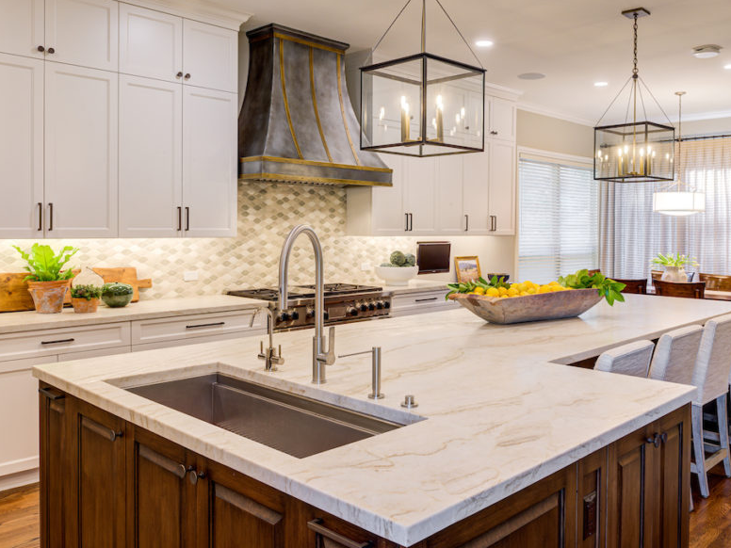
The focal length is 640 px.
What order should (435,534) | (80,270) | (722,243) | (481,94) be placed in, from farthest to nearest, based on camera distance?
(722,243), (80,270), (481,94), (435,534)

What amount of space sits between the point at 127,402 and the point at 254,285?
3143 millimetres

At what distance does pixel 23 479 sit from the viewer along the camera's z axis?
3.60 metres

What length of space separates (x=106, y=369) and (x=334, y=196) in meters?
3.47

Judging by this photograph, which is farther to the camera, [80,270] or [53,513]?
[80,270]

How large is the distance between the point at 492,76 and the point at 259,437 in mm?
4764

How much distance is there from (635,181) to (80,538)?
4.07 metres

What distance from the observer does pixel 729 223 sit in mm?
7576

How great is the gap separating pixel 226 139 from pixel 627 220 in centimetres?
600

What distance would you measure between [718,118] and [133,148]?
697cm

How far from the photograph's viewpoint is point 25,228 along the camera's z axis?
3633 millimetres

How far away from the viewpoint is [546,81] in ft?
20.0

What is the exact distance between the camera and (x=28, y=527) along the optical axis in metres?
3.11

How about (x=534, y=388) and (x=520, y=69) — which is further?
(x=520, y=69)

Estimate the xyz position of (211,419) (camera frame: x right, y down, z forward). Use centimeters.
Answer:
(-53, 50, 228)

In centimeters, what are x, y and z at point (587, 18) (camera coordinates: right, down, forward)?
(152, -176, 426)

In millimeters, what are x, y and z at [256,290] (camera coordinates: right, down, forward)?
(-791, 119, 4770)

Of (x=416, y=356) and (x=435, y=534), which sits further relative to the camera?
(x=416, y=356)

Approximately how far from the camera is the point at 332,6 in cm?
419

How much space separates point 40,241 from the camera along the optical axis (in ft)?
13.0

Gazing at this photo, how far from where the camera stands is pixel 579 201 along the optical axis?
829 centimetres

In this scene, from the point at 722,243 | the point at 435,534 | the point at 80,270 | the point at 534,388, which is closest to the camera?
the point at 435,534

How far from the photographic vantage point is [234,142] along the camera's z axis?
4.45 metres
